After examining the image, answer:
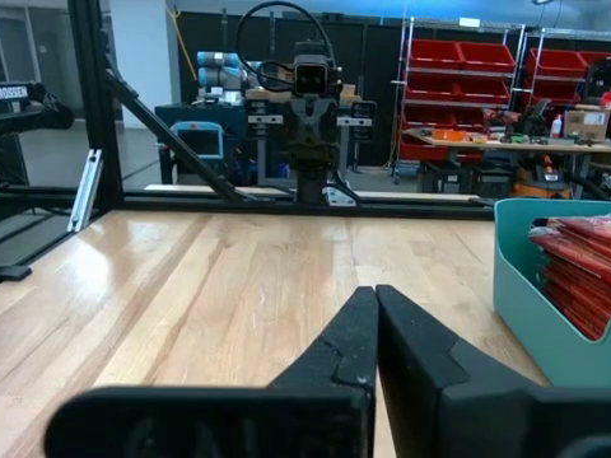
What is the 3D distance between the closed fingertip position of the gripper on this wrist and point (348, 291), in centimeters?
38.0

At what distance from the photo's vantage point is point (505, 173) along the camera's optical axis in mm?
2828

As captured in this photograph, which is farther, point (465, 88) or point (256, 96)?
point (465, 88)

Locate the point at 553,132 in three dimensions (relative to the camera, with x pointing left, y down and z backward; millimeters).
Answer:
(-1932, -750, -3077)

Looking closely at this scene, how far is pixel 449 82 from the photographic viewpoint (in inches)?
135.77

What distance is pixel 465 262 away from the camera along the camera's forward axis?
56.6 cm

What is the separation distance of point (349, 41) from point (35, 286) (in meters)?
3.51

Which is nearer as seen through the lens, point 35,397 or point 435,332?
point 435,332

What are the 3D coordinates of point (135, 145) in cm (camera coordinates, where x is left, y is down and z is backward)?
(167.0, -82.4, -417.2)

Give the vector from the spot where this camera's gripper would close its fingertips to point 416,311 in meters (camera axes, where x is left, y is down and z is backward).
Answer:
(-0.006, -0.001, 0.021)

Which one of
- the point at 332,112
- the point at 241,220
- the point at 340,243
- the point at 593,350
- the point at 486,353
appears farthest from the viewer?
the point at 241,220

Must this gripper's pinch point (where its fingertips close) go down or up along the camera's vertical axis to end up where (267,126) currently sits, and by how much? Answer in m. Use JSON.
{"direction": "up", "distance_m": 0.162}

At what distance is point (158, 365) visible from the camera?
1.167 ft

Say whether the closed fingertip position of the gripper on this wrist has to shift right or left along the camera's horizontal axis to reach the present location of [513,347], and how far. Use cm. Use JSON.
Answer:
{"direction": "right", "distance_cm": 18.2}

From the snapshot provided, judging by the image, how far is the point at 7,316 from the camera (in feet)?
1.39

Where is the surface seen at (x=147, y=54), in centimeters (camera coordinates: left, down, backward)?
(160.1, -177.7, -427.4)

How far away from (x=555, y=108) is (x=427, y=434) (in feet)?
12.67

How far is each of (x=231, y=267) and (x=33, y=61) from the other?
4.15 metres

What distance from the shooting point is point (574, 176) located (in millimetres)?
2975

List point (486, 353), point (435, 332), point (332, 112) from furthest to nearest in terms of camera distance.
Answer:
point (332, 112) → point (486, 353) → point (435, 332)

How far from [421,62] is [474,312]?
10.934 ft

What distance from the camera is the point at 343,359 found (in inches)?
2.56

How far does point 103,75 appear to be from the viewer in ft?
2.21

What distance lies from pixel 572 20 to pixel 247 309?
446.1 centimetres

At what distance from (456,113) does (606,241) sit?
3453 millimetres

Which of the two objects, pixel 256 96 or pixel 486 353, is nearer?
pixel 486 353

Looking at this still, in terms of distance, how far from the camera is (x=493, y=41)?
3448 mm
